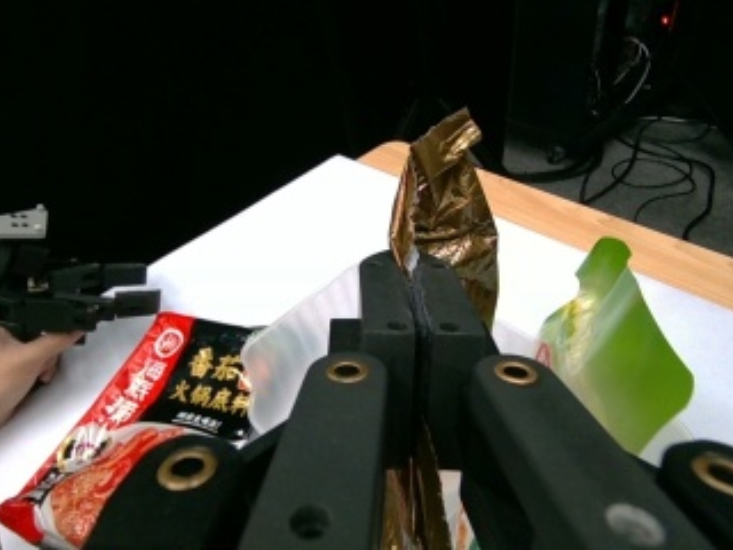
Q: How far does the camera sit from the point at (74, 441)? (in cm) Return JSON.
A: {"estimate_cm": 36.8}
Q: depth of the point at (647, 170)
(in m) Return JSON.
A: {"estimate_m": 1.603}
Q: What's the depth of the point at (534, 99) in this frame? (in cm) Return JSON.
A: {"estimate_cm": 168.9}
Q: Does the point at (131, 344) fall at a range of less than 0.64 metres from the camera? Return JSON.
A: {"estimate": true}
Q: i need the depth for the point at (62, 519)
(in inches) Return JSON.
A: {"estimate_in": 12.4}
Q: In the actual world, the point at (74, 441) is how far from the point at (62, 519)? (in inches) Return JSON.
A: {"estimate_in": 2.6}
